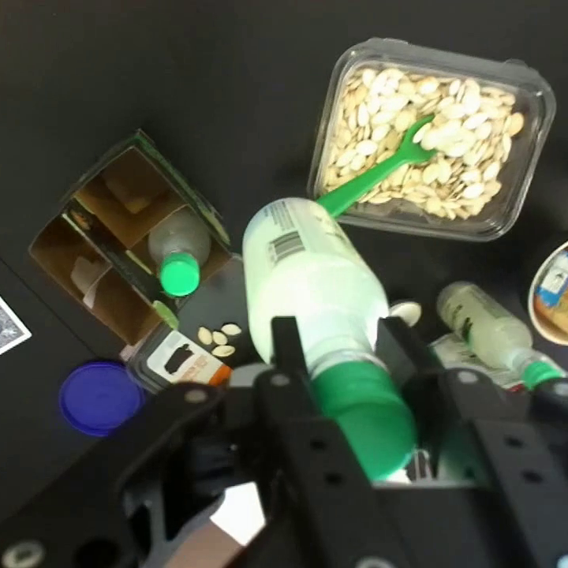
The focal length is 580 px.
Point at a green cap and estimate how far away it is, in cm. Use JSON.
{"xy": [362, 403], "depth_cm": 13.2}
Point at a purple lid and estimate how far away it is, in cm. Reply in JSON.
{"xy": [99, 393], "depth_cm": 59.6}
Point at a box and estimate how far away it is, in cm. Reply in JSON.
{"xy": [74, 251], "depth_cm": 45.4}
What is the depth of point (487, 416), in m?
0.111
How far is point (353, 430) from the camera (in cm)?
13.3
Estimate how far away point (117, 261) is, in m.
0.385
